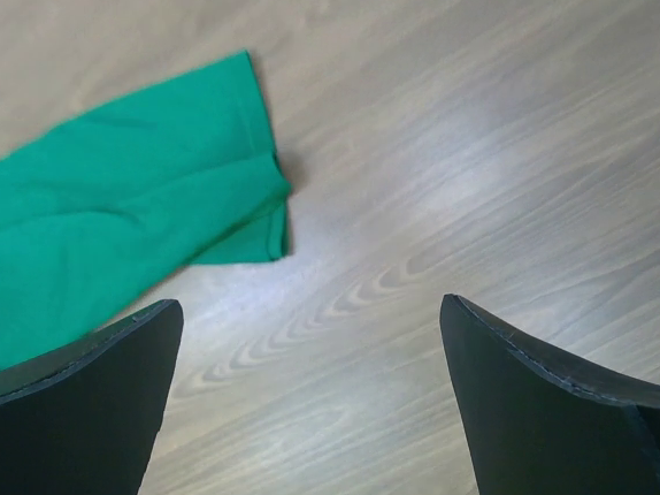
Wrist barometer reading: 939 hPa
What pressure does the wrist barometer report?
939 hPa
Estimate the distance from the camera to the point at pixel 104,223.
Roughly 0.403 m from the viewpoint.
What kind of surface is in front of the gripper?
A greyish-brown wood-grain surface
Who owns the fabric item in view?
The photo can't show who owns it.
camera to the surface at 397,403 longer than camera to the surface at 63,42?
No
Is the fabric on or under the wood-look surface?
On
